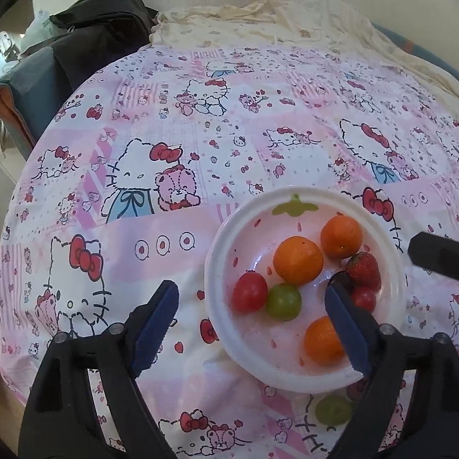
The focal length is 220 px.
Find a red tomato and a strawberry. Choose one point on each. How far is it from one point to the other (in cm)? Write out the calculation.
Red tomato: pixel (250, 289), depth ~ 16.8 cm
Strawberry: pixel (362, 268), depth ~ 18.6 cm
Offset in the image plane ~ 10.7 cm
Depth offset = 18.6 - 16.8 = 1.8 cm
Straight-line distance = sqrt(offset in the image plane**2 + depth offset**2) = sqrt(10.7**2 + 1.8**2) = 10.9 cm
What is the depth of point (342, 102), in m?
0.343
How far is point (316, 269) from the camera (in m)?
0.177
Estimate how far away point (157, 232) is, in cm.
19.1
